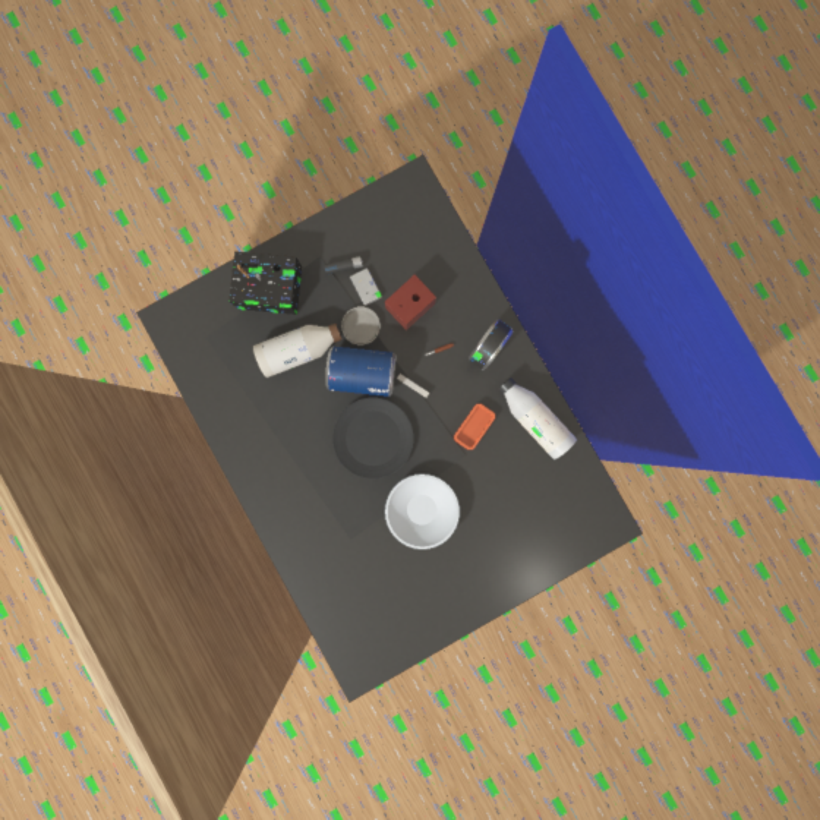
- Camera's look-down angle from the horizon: 87 degrees
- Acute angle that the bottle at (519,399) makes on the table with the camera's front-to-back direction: 42 degrees
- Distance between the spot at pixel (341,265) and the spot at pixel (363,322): 4 inches
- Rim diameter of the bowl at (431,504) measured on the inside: 5 inches
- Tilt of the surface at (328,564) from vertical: 90 degrees
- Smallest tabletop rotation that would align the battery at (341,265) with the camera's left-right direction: 12 degrees
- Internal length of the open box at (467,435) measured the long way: 3 inches
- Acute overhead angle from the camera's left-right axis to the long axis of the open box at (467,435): 55 degrees
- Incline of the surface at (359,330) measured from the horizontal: 0 degrees
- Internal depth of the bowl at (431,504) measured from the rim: 1 inch
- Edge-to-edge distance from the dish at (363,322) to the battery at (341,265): 3 inches
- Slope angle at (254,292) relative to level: 0 degrees
